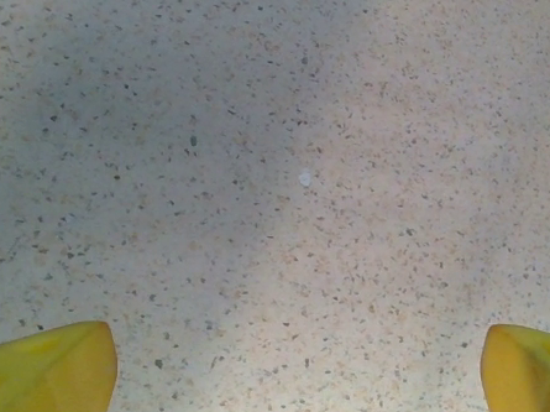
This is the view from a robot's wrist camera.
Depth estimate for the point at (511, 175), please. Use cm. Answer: 32.6 cm
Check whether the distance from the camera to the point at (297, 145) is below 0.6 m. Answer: yes
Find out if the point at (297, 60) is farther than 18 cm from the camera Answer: yes
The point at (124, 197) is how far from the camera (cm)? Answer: 22.4 cm
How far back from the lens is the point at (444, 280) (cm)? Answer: 28.8 cm
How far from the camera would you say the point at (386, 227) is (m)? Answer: 0.278 m
